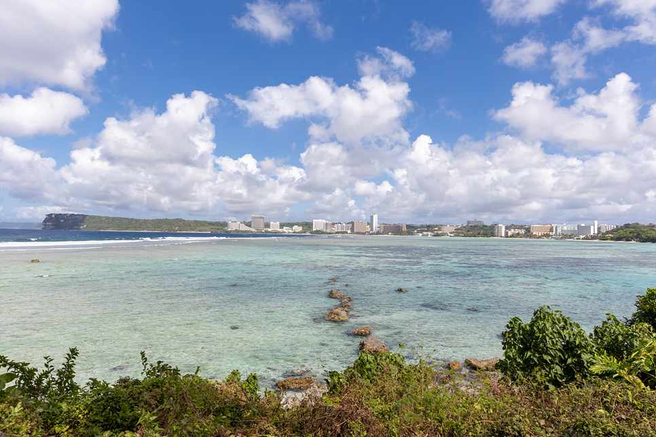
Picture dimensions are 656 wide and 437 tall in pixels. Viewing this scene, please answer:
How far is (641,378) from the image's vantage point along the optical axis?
5246mm

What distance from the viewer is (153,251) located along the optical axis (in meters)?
56.8

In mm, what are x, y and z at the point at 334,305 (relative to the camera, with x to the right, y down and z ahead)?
(389, 5265, 18438)

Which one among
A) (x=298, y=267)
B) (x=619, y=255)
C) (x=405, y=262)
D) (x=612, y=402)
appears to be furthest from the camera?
(x=619, y=255)

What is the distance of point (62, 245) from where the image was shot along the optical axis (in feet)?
230

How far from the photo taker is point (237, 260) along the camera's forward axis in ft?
149

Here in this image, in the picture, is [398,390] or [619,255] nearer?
[398,390]

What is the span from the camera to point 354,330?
13.6m

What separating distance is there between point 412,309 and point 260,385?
11656mm

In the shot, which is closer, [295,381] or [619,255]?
[295,381]

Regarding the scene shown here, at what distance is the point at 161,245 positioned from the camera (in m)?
76.6

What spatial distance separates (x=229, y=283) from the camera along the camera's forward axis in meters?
25.6

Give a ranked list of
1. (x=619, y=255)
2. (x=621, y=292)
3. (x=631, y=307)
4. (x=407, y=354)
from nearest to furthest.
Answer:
(x=407, y=354)
(x=631, y=307)
(x=621, y=292)
(x=619, y=255)

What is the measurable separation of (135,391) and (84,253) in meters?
57.9

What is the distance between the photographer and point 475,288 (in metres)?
25.3

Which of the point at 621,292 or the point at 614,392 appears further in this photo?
the point at 621,292

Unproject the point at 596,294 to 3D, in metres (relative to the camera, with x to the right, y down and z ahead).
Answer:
(21.20, 5.98, 24.12)

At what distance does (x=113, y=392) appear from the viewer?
15.9 ft

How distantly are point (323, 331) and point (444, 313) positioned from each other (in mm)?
7637

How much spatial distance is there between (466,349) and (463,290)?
1412cm

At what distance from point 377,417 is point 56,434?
4.35m

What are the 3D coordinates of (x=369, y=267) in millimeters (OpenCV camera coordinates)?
(5226, 6263, 38875)

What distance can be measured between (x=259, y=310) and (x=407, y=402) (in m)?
13.7
